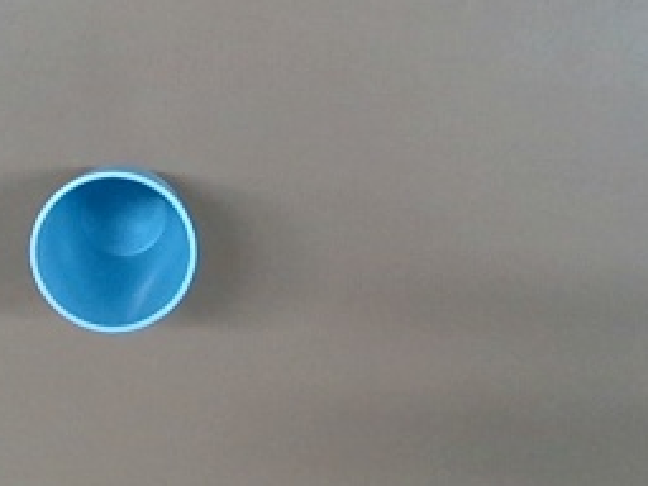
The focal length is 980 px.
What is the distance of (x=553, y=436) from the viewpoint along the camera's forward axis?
24.29 inches

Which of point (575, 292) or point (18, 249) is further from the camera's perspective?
point (575, 292)

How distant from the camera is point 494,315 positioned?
59.6 centimetres

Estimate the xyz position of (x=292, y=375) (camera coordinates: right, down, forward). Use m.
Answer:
(-0.020, 0.079, 0.588)

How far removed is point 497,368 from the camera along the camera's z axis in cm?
60.3

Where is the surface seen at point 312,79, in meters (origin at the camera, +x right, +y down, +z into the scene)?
(-0.008, -0.092, 0.553)

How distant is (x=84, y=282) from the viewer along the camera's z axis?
20.18 inches

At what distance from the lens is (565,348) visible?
1.987ft

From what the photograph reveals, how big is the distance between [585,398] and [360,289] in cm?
15.5

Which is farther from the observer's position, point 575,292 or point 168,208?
point 575,292

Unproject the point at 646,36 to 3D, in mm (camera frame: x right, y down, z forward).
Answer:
(180, -116, 573)

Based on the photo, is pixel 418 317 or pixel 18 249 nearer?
pixel 18 249

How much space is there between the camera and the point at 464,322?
1.951 feet

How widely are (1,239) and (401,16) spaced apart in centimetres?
25.9

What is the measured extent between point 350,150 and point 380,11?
0.259ft

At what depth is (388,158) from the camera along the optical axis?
1.864 ft

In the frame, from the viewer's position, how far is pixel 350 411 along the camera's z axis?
59.7 centimetres

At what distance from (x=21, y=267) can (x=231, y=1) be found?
0.193 m

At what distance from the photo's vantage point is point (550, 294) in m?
0.598

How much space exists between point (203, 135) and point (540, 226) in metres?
0.203

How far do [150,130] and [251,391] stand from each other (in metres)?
0.167
